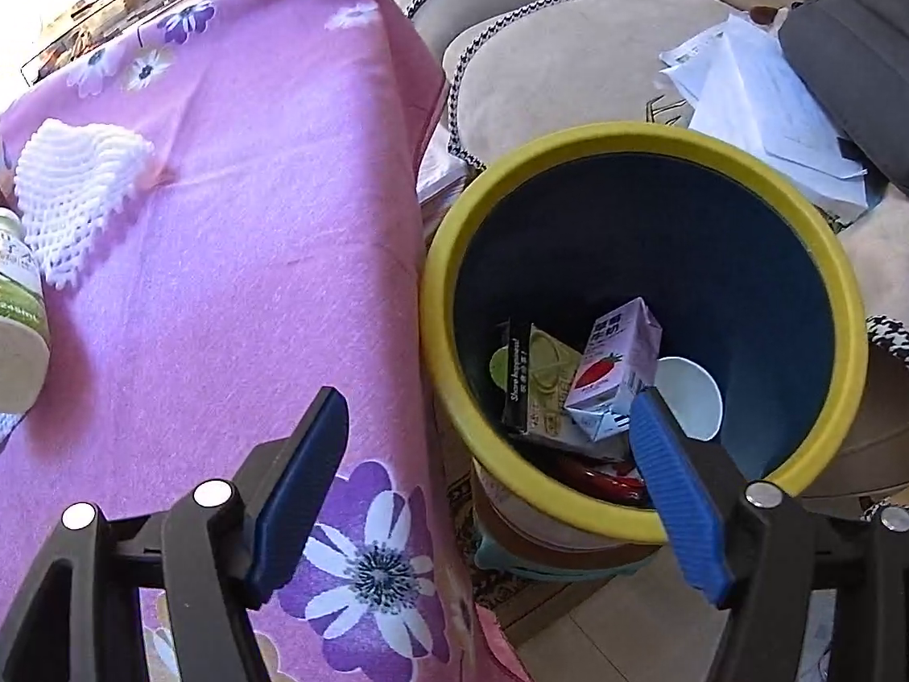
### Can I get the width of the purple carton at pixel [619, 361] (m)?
approx. 0.055 m

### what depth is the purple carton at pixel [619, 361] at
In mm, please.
approx. 336 mm

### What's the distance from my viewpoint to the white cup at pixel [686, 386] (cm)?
approx. 36.0 cm

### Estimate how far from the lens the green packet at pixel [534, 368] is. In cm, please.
approx. 32.5 cm

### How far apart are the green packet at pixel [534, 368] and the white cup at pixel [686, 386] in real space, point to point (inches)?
approx. 5.2 in

